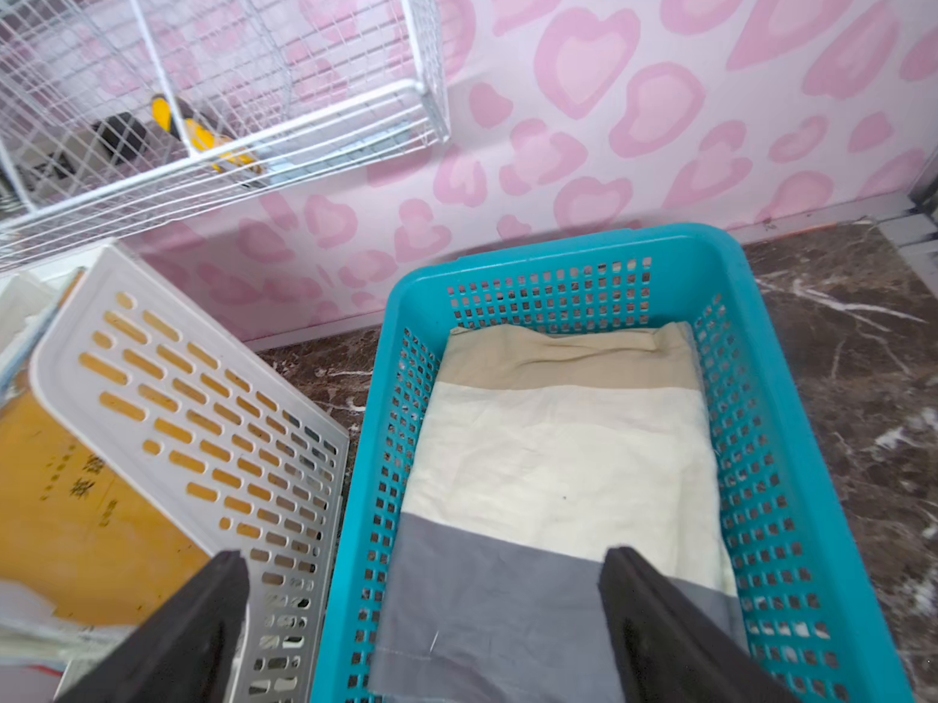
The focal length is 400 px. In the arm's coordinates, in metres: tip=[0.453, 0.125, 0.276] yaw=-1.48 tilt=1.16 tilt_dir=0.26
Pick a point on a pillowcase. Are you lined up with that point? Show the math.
Pillowcase: at (551, 469)
Going straight down, the gripper lands at: (537, 645)
Error right in the image ≈ 0.028 m
Error up in the image ≈ 0.096 m
Image right, in the arm's axes = (cos(yaw), sin(yaw)) = (cos(-1.48), sin(-1.48)) = (0.091, -0.996)
Image up, in the arm's axes = (-sin(yaw), cos(yaw)) = (0.996, 0.091)
Move = error right × image right + error up × image up = 0.028 × (0.091, -0.996) + 0.096 × (0.996, 0.091) = (0.098, -0.019) m
Target = tip + move = (0.453, 0.125) + (0.098, -0.019) = (0.551, 0.106) m
Distance to move = √(0.098² + (-0.019)²) = 0.100 m
Lined up (within 0.02 m)? 0.100 ≥ 0.02, so no
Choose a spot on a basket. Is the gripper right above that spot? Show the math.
Basket: at (565, 245)
Going straight down, the gripper lands at: (537, 645)
Error right in the image ≈ 0.071 m
Error up in the image ≈ 0.244 m
Image right, in the arm's axes = (cos(yaw), sin(yaw)) = (cos(-1.48), sin(-1.48)) = (0.091, -0.996)
Image up, in the arm's axes = (-sin(yaw), cos(yaw)) = (0.996, 0.091)
Move = error right × image right + error up × image up = 0.071 × (0.091, -0.996) + 0.244 × (0.996, 0.091) = (0.249, -0.049) m
Target = tip + move = (0.453, 0.125) + (0.249, -0.049) = (0.702, 0.076) m
Distance to move = √(0.249² + (-0.049)²) = 0.254 m
Lined up (within 0.02 m)? 0.254 ≥ 0.02, so no
